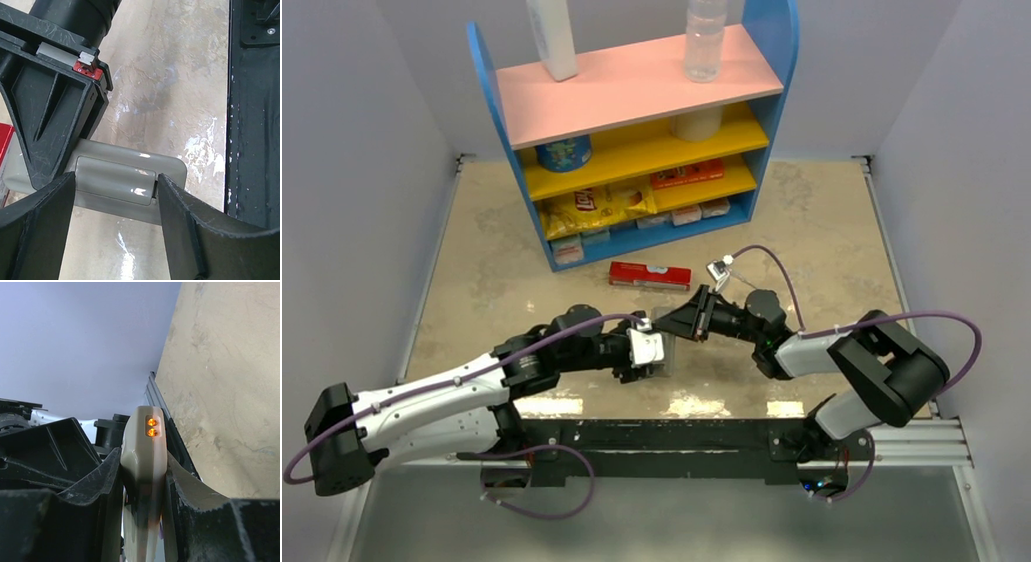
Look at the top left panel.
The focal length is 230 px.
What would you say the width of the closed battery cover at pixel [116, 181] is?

2.2cm

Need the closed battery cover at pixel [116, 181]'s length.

5.3cm

